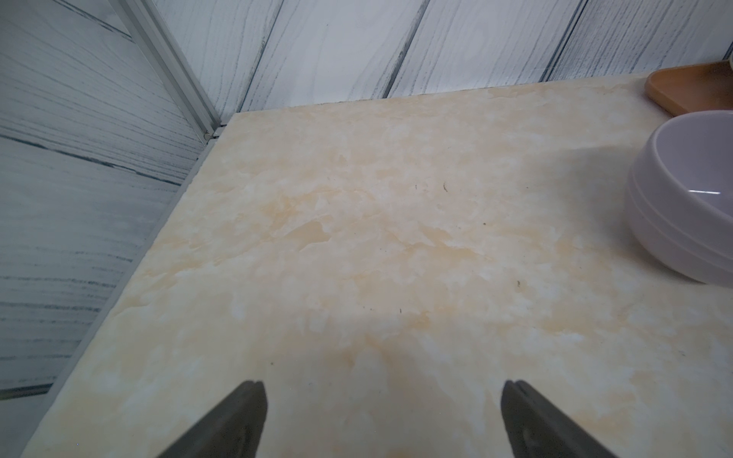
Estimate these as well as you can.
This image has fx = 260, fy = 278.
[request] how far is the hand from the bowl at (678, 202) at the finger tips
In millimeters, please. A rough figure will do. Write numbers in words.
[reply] one hundred eighty-two millimetres
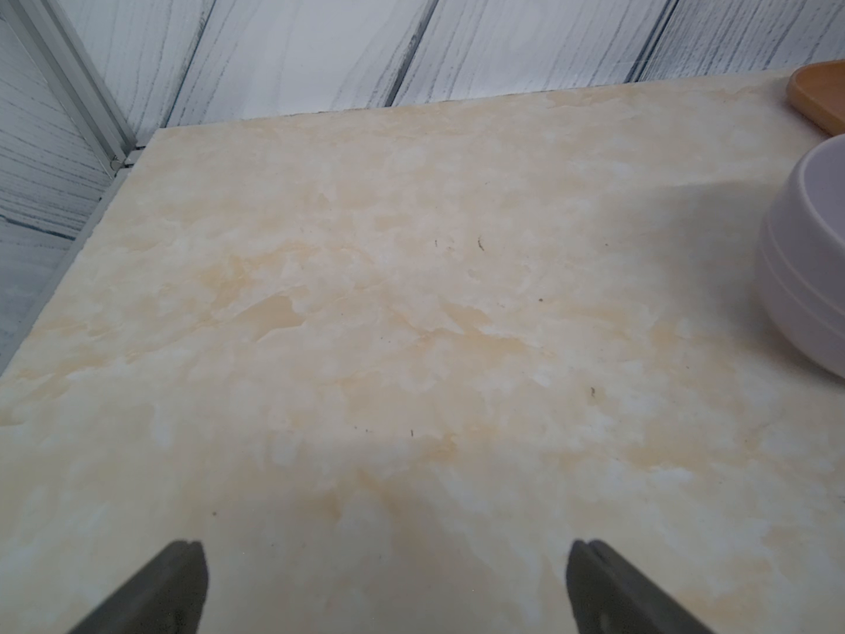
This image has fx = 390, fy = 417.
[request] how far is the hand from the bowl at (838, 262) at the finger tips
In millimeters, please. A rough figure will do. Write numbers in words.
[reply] one hundred eighty-three millimetres
